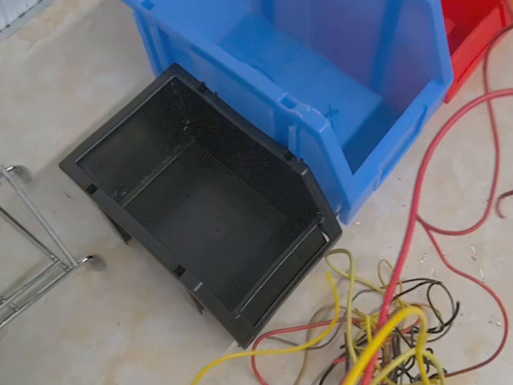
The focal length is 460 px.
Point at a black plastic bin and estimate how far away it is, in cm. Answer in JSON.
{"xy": [190, 179], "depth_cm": 40.8}
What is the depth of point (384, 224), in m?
0.402
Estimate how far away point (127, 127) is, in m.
0.357
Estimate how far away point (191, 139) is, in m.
0.418
